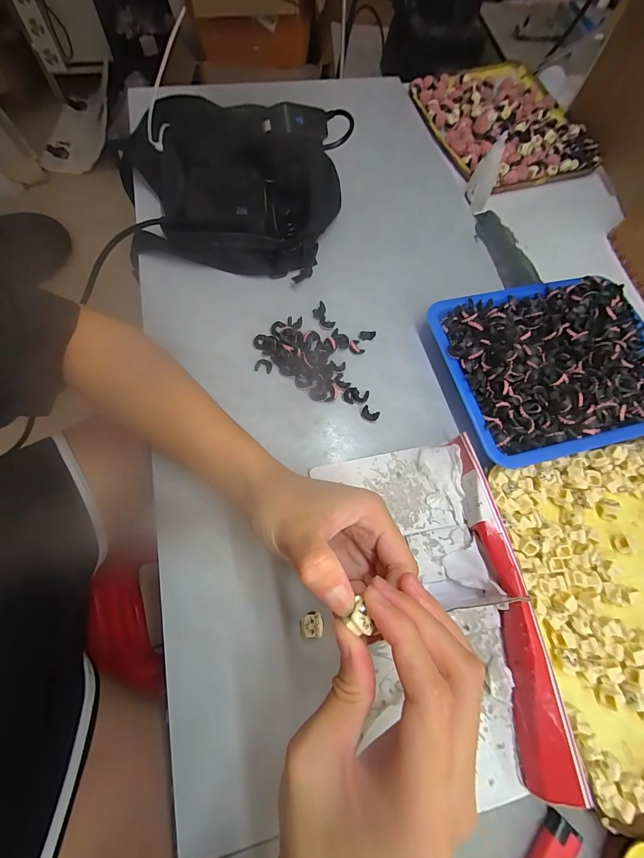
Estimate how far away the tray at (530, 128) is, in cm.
48.5
